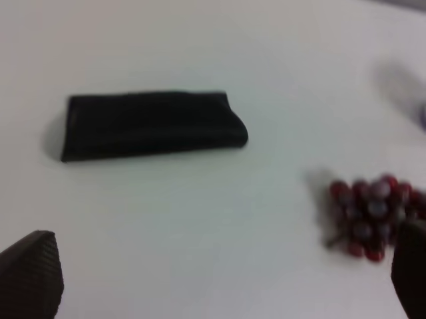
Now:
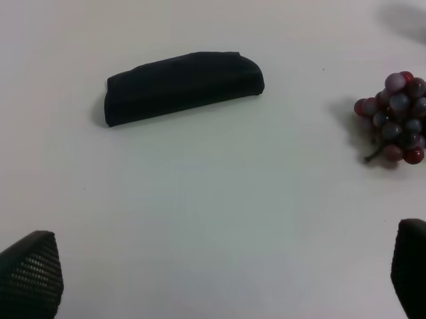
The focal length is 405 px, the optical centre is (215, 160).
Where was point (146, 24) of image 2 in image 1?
[122, 22]
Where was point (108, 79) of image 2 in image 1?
[71, 98]
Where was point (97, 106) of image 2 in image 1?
[52, 132]
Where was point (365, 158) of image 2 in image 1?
[328, 242]
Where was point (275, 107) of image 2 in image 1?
[252, 167]
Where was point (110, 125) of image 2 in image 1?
[64, 160]
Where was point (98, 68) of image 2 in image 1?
[57, 75]
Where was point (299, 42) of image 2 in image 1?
[289, 87]
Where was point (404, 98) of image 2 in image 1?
[383, 206]
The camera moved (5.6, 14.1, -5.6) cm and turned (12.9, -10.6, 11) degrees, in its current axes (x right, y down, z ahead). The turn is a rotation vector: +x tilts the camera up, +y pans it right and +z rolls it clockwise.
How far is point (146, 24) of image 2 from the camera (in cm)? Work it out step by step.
Match in image 1: (122, 22)
Lens distortion: small
Corrected for the turn = (122, 22) rotated by (-12.9, 10.6, -11) degrees = (186, 132)
Parallax in y = 132 − 24 = 108 px
Pixels from centre = 132 − 160 = -28 px
Depth = (focal length × move down − pixels from centre × move ahead) / parallax = (405 × 14.1 − (-28) × (-5.6)) / 108 = (5710.5 − 156.8) / 108 = 5553.7 / 108 = 51.4 cm
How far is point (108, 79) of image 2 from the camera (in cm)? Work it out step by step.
Match in image 1: (71, 98)
Lens distortion: small
Corrected for the turn = (71, 98) rotated by (-12.9, 10.6, -11) degrees = (151, 210)
Parallax in y = 210 − 79 = 131 px
Pixels from centre = 210 − 160 = 50 px
Depth = (focal length × move down − pixels from centre × move ahead) / parallax = (405 × 14.1 − 50 × (-5.6)) / 131 = (5710.5 − (-280)) / 131 = 5990.5 / 131 = 45.7 cm
